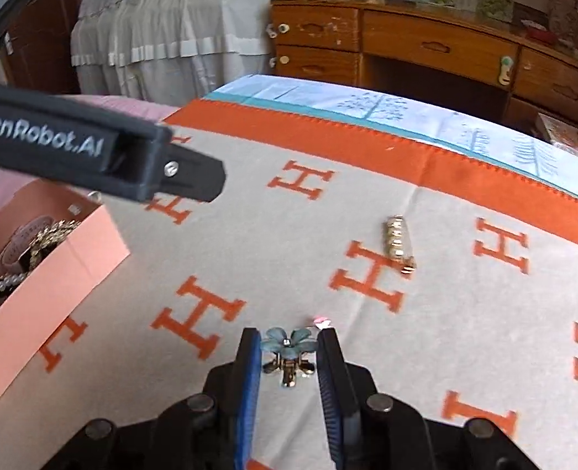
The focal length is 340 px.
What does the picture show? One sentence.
A robot gripper is positioned around a blue flower brooch on an orange-and-grey blanket, with a pearl bar pin and a pink box nearby and wooden drawers behind.
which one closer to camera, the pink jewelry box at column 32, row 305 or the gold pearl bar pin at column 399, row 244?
The pink jewelry box.
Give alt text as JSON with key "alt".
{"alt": "Gripper fingers on either side of a blue flower brooch on a grey blanket with orange H shapes"}
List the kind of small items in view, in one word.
Jewelry
